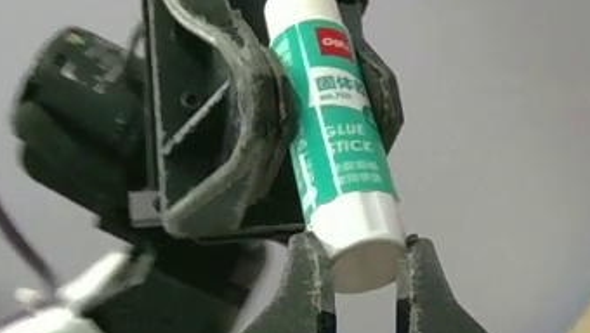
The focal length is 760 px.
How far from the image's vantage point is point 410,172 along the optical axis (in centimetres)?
74.8

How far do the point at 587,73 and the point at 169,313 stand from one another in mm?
533

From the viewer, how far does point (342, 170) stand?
142 mm

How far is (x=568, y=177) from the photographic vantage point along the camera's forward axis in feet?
2.434

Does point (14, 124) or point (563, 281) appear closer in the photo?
point (14, 124)

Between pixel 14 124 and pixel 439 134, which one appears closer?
pixel 14 124

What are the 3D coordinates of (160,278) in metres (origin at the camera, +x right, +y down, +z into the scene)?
(-0.059, 0.050, 0.343)

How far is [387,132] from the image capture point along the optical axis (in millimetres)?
159

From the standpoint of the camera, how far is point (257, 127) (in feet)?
0.506

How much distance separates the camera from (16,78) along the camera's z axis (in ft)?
2.402

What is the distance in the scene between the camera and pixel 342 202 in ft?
0.453

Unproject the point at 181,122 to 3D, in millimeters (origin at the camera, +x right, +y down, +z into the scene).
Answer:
(-33, -13, 228)

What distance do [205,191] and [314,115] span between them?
50mm

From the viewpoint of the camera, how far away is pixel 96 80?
1.028 feet

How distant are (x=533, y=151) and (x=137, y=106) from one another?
0.524 m

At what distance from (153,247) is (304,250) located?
21.5 centimetres

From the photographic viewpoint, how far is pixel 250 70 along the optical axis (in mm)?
159

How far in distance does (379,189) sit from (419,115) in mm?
610

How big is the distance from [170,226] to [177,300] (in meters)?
0.143

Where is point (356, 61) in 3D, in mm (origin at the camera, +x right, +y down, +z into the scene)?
(14, -23, 168)
